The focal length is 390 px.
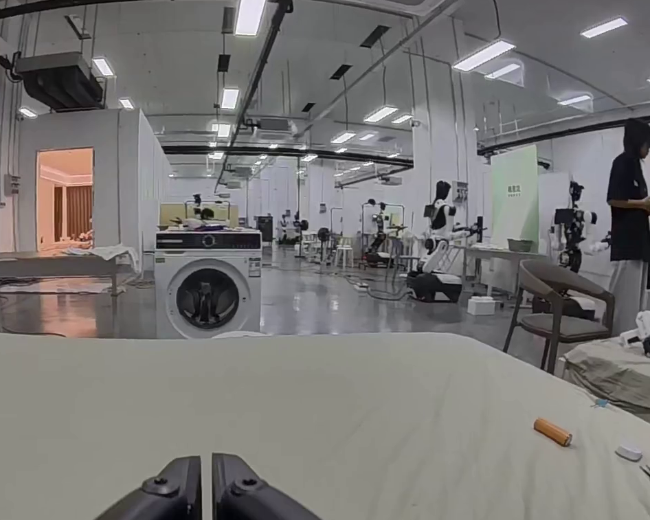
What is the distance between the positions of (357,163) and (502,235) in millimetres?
4102

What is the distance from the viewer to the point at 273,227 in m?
8.041

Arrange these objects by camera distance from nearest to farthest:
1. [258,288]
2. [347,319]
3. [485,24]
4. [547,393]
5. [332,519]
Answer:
[332,519] < [547,393] < [258,288] < [347,319] < [485,24]

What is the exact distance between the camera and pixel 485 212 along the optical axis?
7.483 m

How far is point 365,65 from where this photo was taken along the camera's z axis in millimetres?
9315

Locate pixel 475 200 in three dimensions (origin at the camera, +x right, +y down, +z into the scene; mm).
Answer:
(3020, -1179, 7482)

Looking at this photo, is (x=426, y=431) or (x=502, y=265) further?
(x=502, y=265)

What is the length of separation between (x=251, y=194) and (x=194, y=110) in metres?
2.618

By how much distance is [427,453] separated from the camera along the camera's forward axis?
507 millimetres

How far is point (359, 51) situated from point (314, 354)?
31.077 ft

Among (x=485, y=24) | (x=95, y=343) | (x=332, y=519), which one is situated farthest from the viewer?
(x=485, y=24)

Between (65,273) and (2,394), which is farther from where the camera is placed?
(65,273)

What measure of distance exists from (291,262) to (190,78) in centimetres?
496.6

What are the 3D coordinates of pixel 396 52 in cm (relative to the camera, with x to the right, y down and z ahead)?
(153.3, -386.4, 680.7)

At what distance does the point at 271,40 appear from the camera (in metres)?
5.199

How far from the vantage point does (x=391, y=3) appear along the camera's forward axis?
3.647 meters

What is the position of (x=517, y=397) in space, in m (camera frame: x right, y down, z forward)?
(0.404, 0.261, 0.719)

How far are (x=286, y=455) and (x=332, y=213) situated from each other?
808.8 centimetres

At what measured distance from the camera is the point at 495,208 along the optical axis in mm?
5733

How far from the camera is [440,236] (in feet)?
16.848

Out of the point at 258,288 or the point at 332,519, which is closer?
the point at 332,519

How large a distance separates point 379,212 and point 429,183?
4.647ft

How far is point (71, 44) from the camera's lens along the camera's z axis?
648.5 centimetres
